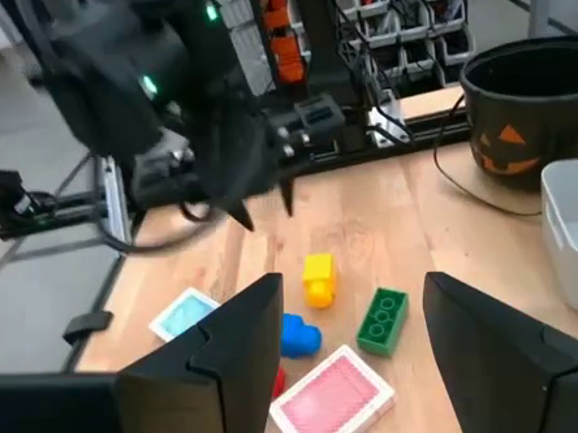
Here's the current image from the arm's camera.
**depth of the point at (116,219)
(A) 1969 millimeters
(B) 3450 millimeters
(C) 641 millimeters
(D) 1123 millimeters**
C

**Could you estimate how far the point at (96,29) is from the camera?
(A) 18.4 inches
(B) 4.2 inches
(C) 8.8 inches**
C

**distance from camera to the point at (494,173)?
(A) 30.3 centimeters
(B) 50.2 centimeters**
B

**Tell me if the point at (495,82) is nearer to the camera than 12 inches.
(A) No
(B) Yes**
A

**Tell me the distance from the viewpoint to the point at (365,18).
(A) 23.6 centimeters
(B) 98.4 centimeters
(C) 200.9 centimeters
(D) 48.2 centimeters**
C

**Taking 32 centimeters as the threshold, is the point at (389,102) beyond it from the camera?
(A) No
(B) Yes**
B

